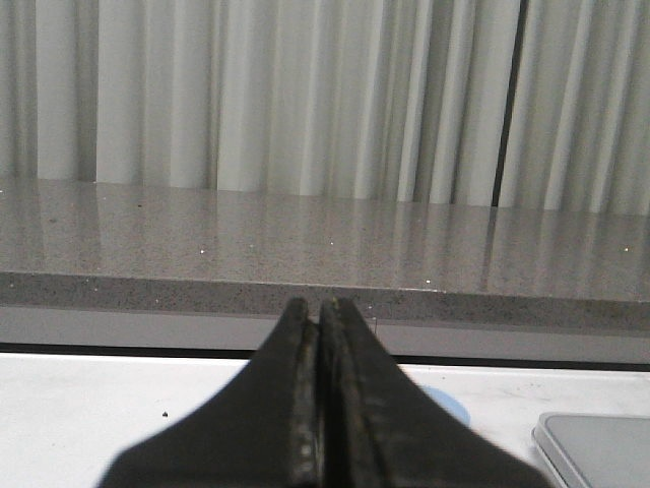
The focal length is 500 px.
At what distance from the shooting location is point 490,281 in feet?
2.11

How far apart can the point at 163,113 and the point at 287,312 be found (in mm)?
1100

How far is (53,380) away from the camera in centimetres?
52.1

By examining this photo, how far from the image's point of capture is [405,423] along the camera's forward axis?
6.9 cm

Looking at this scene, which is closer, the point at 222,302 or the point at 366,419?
the point at 366,419

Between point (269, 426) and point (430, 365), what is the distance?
0.58 metres

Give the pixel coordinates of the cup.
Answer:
(448, 406)

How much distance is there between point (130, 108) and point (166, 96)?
82mm

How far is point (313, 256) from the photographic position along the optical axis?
695mm

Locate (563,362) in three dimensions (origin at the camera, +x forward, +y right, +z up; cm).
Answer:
(62.6, 29.6, -17.6)

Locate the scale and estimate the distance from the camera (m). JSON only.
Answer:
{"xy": [598, 448], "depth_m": 0.409}

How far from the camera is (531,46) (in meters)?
1.15

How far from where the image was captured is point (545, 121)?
1199 millimetres

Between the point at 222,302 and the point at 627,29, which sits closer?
the point at 222,302

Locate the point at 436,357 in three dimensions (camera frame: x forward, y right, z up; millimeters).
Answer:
(615, 136, -167)

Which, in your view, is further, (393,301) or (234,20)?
(234,20)

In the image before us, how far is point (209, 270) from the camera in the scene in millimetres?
606

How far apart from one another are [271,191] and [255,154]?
0.337 feet

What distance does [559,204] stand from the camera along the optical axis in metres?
1.24
